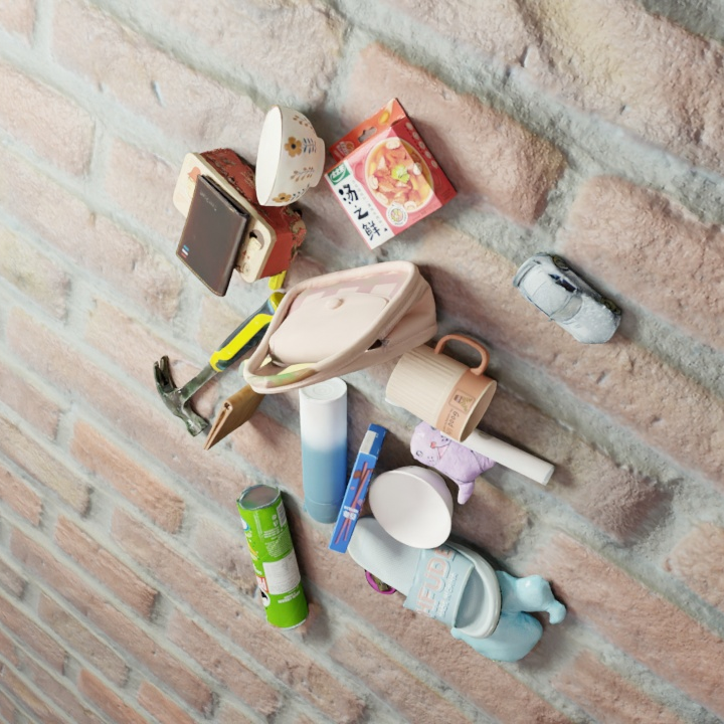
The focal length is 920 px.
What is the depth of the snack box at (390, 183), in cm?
102.7
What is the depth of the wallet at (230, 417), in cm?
130.1
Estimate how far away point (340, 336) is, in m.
1.010
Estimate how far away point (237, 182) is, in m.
1.101
